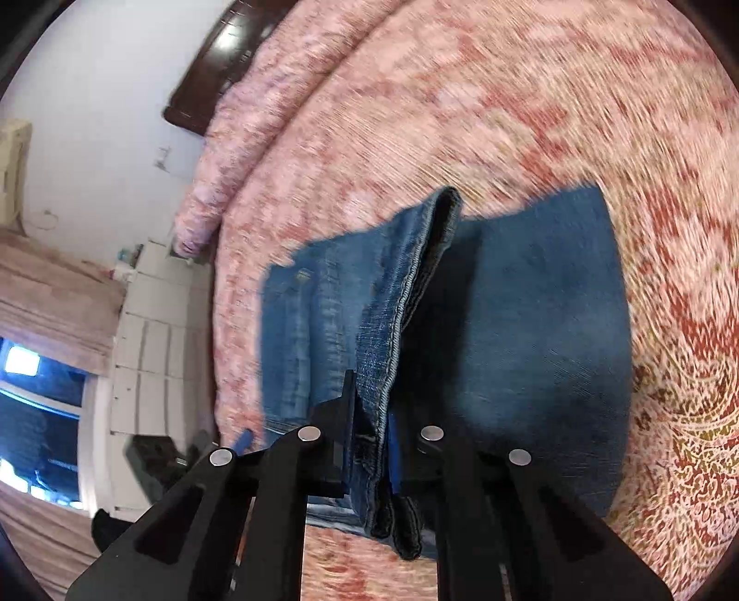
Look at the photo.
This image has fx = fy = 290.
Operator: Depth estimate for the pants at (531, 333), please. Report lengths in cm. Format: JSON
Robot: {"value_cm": 12.4}
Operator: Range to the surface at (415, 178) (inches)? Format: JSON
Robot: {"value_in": 8.4}
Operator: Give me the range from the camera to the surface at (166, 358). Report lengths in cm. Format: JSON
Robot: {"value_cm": 134.0}
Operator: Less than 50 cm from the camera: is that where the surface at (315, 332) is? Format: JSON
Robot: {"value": true}
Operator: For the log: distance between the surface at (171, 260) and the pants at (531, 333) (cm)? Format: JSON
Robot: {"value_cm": 240.2}
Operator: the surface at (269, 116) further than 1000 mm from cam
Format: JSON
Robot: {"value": false}
